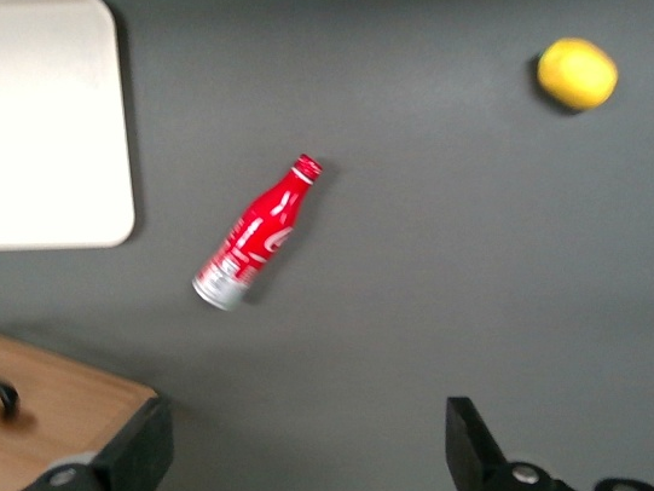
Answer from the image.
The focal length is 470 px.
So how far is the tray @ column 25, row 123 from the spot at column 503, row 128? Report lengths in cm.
51.9 cm
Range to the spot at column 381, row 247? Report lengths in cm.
52.6 cm
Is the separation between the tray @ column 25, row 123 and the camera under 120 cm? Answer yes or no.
yes
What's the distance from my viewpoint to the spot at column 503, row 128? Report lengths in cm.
50.1 cm
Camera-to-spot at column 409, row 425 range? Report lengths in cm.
56.1 cm
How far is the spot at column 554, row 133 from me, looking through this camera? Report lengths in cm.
50.1 cm
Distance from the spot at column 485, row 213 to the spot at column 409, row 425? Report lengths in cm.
26.8 cm
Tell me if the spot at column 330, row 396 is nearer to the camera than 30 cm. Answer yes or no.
no
